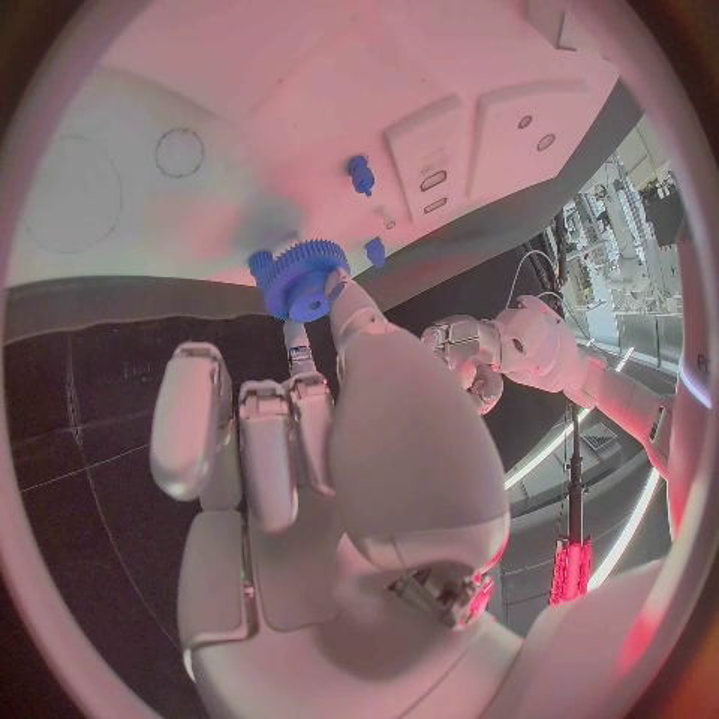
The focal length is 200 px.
Input: Give me the depth of the point at (427, 262). (Unit: cm)
Output: 36.6 centimeters
Input: Give me the depth of the point at (493, 348). (Unit: cm)
Output: 22.1 centimeters
Input: Give me the depth of the point at (481, 213). (Unit: cm)
Output: 22.0 centimeters
